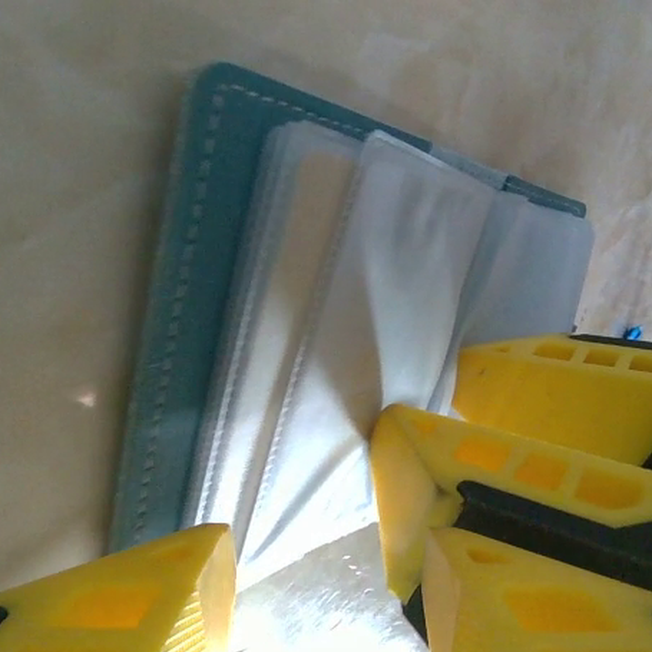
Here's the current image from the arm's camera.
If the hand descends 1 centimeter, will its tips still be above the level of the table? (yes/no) yes
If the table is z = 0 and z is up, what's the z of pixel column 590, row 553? around 6.4 centimeters
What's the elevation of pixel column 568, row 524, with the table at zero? around 5.9 centimeters
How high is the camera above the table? around 7.5 centimeters
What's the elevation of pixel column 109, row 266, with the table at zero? around 0.0 centimeters
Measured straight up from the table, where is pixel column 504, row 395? around 2.2 centimeters
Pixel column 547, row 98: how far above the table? around 0.0 centimeters
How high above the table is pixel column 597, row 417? around 4.5 centimeters
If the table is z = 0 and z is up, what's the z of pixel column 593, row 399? around 4.3 centimeters
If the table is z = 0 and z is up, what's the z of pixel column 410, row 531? around 3.4 centimeters
